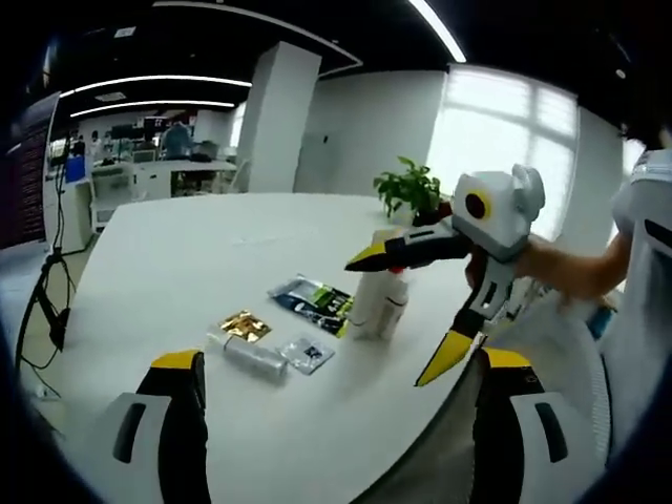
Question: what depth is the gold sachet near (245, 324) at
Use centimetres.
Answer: 31.6 centimetres

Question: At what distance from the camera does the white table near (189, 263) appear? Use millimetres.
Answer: 421 millimetres

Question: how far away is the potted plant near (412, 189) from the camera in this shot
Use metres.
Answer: 1.021 metres

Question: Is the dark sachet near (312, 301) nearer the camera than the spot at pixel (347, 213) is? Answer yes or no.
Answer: Yes

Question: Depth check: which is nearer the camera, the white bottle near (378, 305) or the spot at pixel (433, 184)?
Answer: The white bottle near (378, 305)

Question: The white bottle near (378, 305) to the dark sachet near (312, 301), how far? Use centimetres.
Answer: 13.3 centimetres

